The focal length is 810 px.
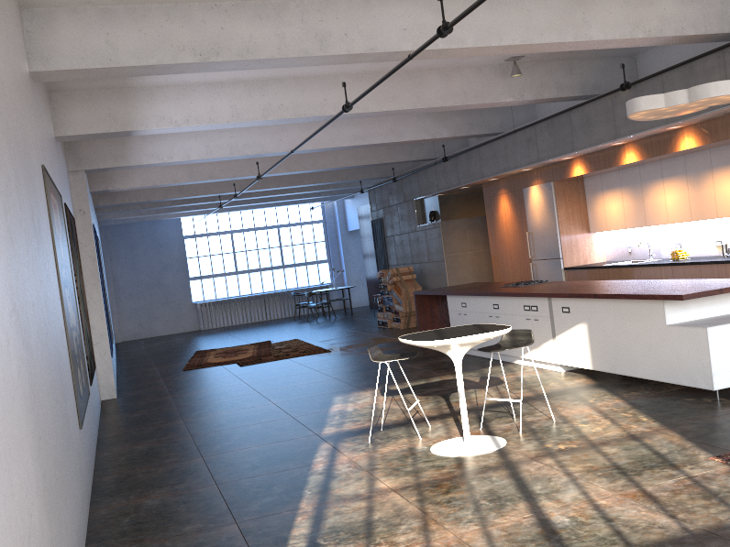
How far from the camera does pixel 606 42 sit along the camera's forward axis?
8.22 meters

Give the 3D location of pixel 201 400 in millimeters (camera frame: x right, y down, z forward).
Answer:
(-2205, 1718, 10905)

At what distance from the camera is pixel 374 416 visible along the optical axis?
27.4 ft

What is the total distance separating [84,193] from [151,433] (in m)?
4.76

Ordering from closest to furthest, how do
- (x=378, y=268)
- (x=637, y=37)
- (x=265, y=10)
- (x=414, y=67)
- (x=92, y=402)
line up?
(x=265, y=10), (x=637, y=37), (x=92, y=402), (x=414, y=67), (x=378, y=268)

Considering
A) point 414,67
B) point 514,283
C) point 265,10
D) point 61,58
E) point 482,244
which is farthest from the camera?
point 482,244

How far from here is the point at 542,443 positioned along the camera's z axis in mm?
6430

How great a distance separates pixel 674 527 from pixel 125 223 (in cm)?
2101

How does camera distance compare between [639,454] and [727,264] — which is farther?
[727,264]

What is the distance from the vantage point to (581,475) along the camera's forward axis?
545 cm

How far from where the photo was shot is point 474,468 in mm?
5952

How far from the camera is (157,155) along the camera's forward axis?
12.4 metres

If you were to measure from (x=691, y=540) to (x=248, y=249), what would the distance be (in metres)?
22.7

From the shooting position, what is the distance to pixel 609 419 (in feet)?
22.7

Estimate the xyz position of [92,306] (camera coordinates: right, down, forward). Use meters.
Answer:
(-4.11, 0.50, 12.20)

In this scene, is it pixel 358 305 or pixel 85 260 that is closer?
pixel 85 260

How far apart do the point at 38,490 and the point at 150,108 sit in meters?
6.99

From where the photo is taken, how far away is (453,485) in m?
5.61

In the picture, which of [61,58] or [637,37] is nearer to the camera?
[61,58]

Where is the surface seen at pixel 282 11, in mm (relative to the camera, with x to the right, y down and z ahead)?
(-720, -2290, 7127)

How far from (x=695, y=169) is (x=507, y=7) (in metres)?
4.35

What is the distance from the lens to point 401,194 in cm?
1833

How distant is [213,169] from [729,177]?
9.22m
